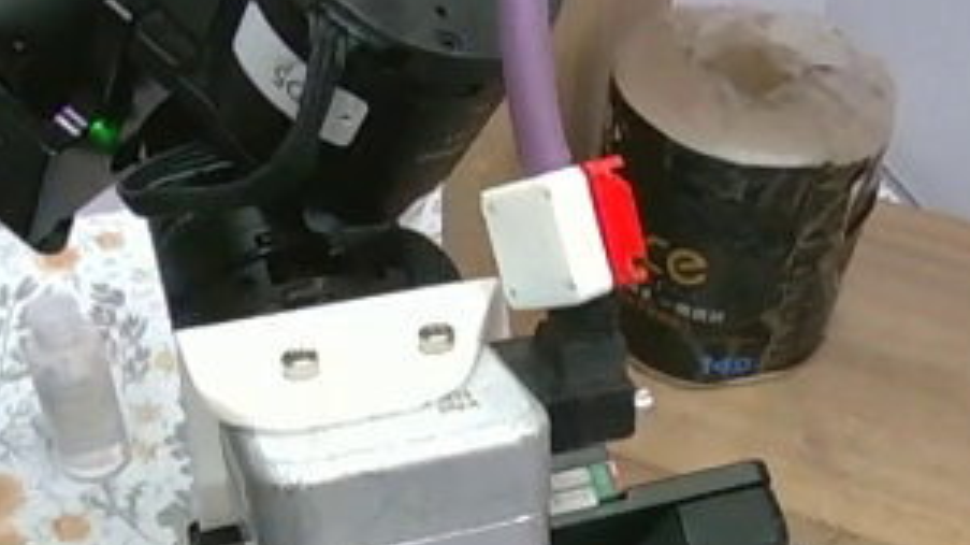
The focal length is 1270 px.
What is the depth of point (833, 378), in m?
0.480
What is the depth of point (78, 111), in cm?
27.6
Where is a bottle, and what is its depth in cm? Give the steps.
Pixel: (59, 343)
Edge pixels: (37, 392), (112, 373)
Size in pixels = √((112 − 37)² + (392 − 373)²) = 77 px
True size ≈ 4.1 cm
Distance = focal length × true size ÷ size in pixels = 1270 × 4.1 ÷ 77 = 67.6 cm
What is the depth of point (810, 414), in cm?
46.8
